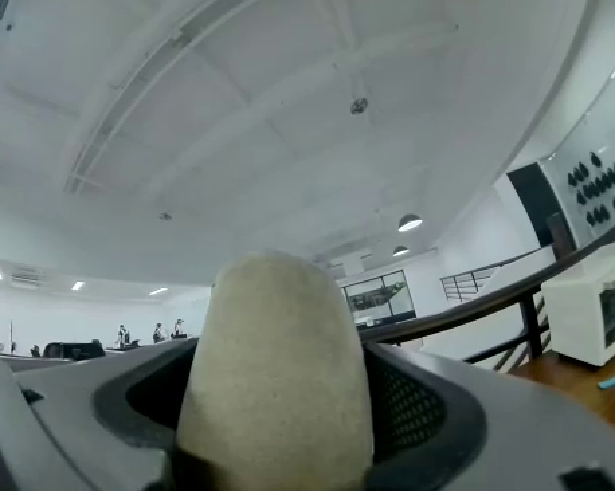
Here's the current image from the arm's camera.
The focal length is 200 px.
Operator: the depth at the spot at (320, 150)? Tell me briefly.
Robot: It's roughly 9.7 feet from the lens.
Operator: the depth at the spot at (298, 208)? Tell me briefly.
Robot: It's roughly 13.9 feet from the lens.
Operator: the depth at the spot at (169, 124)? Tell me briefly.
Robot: It's roughly 6.1 feet from the lens.
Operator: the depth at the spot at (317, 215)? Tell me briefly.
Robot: It's roughly 14.8 feet from the lens.
